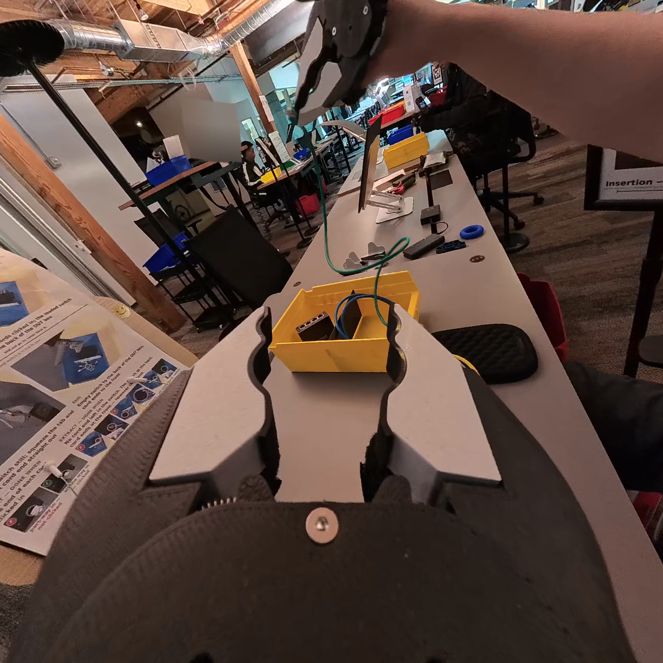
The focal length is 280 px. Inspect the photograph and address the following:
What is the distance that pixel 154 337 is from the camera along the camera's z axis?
50.1 centimetres

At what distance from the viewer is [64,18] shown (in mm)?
2990

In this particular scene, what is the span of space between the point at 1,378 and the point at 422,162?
1915 millimetres

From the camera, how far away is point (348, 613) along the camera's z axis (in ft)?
0.134

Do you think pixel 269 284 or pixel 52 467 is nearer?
pixel 52 467

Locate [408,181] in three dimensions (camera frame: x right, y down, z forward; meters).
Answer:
(0.425, -0.832, 1.539)

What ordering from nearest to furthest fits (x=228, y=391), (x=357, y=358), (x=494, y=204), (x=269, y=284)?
(x=228, y=391) → (x=357, y=358) → (x=269, y=284) → (x=494, y=204)

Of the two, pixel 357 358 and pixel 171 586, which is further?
pixel 357 358

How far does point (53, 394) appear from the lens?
1.229 ft

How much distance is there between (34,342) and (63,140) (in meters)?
5.770

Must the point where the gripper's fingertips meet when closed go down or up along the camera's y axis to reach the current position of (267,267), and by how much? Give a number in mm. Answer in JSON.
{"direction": "up", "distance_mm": 285}

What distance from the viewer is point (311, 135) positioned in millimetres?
4923

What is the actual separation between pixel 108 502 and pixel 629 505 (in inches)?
17.39

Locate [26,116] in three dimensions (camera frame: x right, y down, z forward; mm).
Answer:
(-4065, -2866, 3702)

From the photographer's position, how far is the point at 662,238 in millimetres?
614

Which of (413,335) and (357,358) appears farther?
(357,358)

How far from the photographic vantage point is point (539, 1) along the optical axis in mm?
3738

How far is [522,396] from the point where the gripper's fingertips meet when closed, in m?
0.396

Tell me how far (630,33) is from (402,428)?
1.221ft

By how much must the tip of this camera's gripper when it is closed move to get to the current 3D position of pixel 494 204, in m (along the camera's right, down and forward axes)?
(1.200, -0.918, 1.896)

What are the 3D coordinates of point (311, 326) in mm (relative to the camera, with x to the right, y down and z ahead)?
(-47, -11, 650)

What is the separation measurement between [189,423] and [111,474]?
0.018 meters

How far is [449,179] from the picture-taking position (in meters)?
1.351

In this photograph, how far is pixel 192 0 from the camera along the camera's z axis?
164.11 inches

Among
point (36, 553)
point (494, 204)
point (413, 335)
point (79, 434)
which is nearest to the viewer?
point (413, 335)

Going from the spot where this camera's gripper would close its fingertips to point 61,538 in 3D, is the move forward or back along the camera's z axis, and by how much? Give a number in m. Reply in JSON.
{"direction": "back", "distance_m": 0.100}

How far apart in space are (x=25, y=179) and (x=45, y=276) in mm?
2832
